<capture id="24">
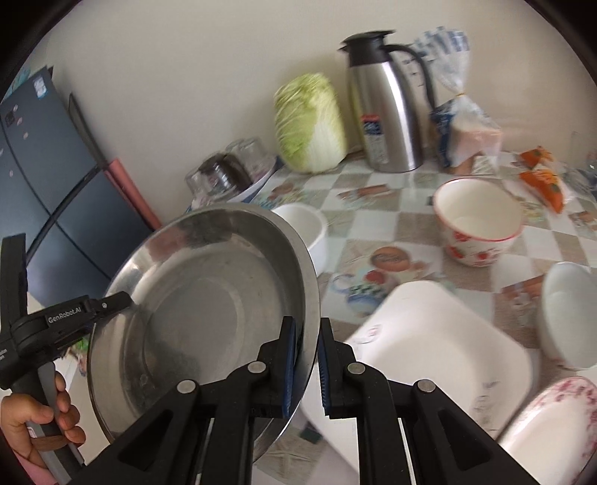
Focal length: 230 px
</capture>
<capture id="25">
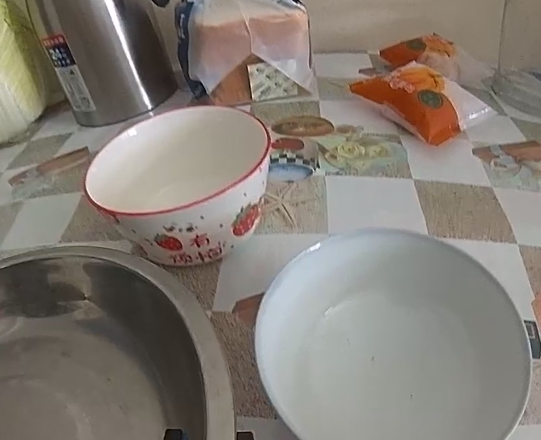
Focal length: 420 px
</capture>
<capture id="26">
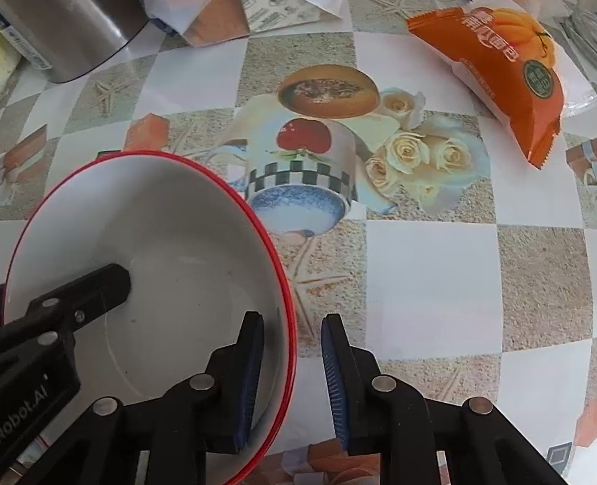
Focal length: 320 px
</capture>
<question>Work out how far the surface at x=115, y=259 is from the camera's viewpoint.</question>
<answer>13.5 cm</answer>
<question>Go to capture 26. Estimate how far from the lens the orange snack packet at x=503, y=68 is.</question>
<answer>11.9 cm</answer>
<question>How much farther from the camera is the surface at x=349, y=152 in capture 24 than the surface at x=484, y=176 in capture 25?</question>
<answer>19.4 cm</answer>
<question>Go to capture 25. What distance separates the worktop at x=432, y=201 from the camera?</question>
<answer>28.7 cm</answer>
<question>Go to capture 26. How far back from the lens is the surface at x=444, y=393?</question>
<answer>12.2 cm</answer>
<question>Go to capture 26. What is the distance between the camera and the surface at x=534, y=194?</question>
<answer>13.7 cm</answer>
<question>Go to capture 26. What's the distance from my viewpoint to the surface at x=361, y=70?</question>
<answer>16.1 cm</answer>
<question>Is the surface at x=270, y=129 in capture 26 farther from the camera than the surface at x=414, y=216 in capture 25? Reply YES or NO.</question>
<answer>NO</answer>
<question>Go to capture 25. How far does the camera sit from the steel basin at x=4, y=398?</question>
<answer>15.5 cm</answer>
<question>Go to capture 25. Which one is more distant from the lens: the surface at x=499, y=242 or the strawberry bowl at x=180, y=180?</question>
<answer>The strawberry bowl at x=180, y=180</answer>
